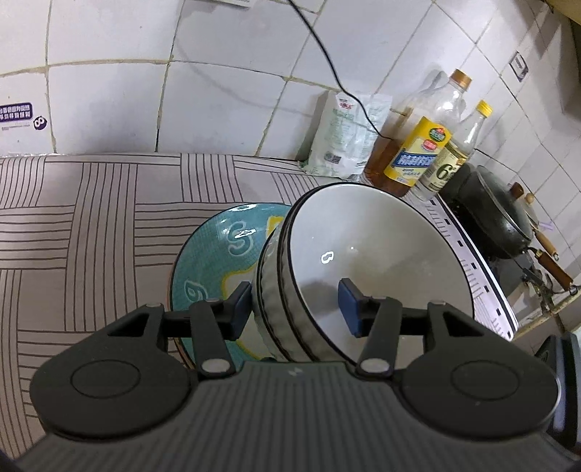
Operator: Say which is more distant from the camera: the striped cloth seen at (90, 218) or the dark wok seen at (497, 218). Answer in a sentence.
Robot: I'd go with the dark wok.
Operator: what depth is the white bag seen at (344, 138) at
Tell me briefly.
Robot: Somewhere near 36.4 cm.
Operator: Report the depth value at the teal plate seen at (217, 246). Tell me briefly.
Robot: Roughly 23.4 cm.
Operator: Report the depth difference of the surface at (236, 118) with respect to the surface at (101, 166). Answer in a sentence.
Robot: It's 7.2 cm farther away.
